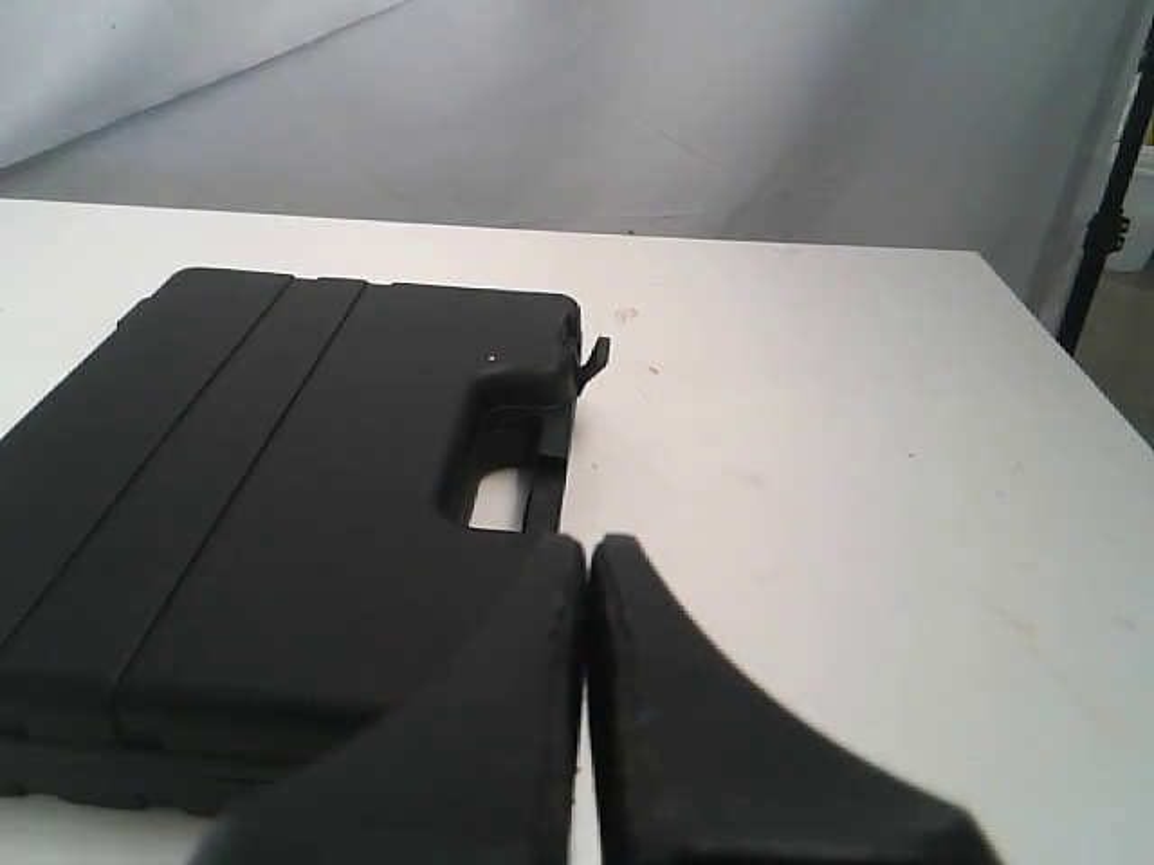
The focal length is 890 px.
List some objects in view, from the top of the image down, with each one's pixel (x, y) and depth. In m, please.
1. black metal pole: [1104, 235], 0.930 m
2. black plastic case: [267, 512], 0.315 m

